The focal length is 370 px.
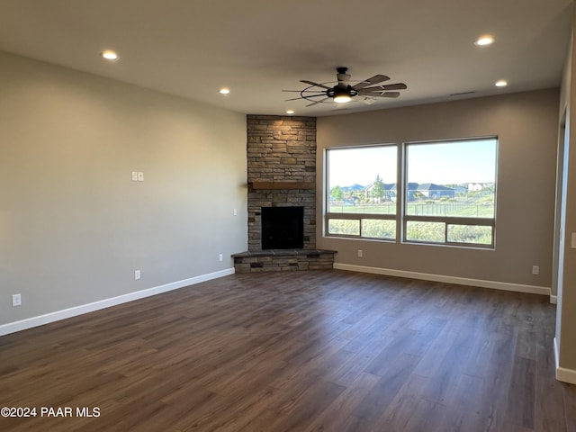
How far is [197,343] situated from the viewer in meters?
3.52

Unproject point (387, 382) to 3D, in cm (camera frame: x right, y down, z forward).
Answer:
(75, 125, 277)

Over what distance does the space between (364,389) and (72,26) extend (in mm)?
3733

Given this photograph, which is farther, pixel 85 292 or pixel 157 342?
pixel 85 292

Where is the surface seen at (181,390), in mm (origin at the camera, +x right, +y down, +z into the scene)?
(-771, 1259, 2666)

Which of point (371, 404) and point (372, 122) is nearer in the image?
point (371, 404)

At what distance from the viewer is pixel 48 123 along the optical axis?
402 cm

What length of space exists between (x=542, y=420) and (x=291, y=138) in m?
5.54

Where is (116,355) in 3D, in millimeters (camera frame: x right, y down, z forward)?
(-1509, 1232, 3246)

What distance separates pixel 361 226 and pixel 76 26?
203 inches

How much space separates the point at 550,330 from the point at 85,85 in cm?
581

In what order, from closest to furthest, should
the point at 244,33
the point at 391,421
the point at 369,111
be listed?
the point at 391,421 < the point at 244,33 < the point at 369,111

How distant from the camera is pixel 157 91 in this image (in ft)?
16.9

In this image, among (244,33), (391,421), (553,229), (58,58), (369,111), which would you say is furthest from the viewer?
(369,111)

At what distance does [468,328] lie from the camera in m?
3.87

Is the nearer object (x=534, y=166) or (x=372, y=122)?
(x=534, y=166)

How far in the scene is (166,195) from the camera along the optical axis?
5.38 metres

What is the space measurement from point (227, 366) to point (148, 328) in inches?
51.0

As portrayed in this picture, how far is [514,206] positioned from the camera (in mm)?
5285

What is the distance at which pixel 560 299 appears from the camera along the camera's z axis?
293 centimetres

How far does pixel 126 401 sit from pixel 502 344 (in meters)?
3.27

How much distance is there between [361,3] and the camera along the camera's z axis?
2.73 m

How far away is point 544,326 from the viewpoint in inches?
155
